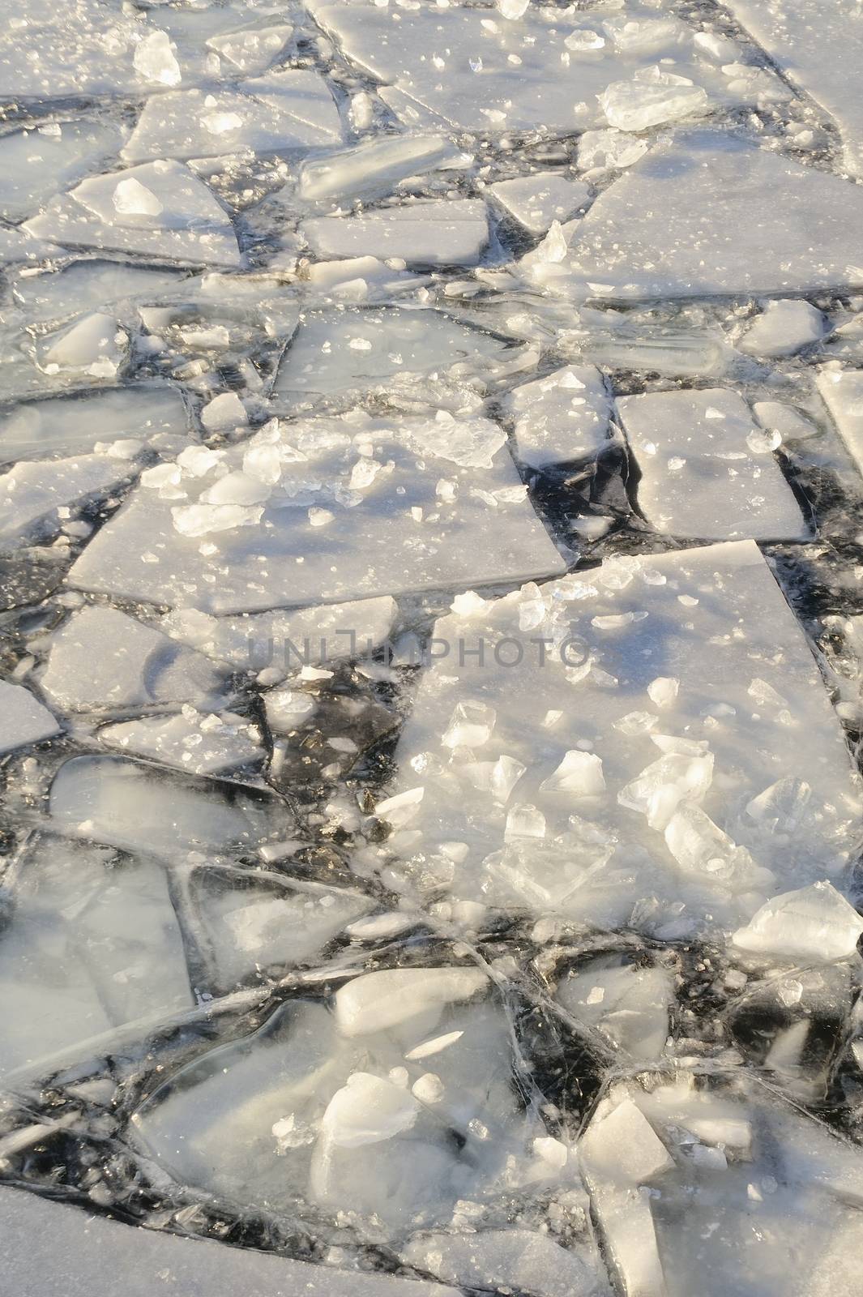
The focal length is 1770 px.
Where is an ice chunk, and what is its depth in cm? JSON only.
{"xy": [355, 533], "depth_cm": 462.8}
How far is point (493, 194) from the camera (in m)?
5.89
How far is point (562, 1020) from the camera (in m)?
3.77
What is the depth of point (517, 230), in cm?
573.0
